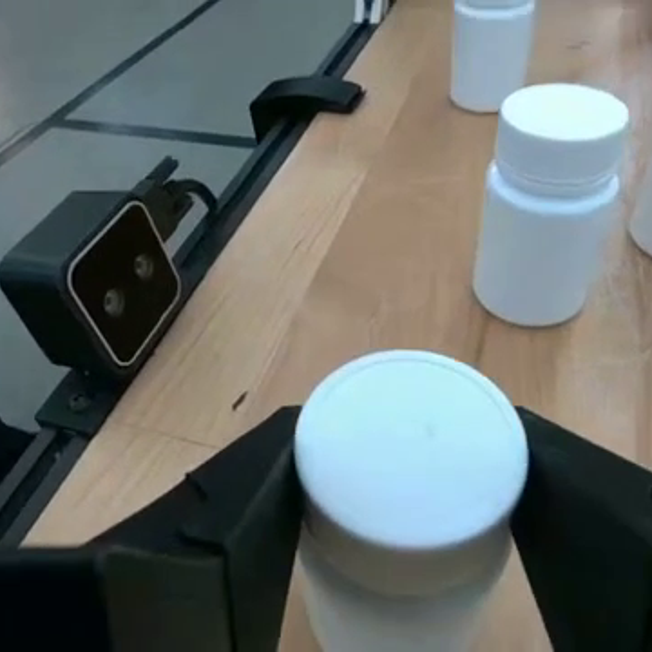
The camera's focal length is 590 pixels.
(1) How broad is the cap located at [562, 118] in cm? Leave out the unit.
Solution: 3.2
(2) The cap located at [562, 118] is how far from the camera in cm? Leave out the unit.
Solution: 16.1
